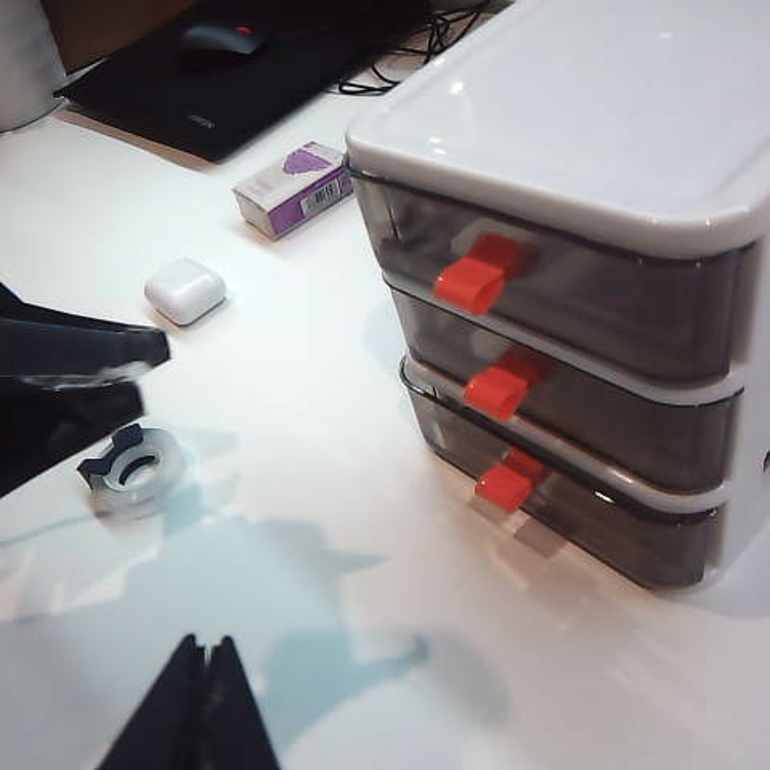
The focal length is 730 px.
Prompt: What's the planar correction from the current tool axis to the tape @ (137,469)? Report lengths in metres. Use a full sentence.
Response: It's 0.073 metres left and 0.164 metres down in the gripper's frame.

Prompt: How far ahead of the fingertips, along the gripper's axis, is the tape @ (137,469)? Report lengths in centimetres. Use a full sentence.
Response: The fingertips would come level with the tape @ (137,469) after a forward move of 24.8 centimetres.

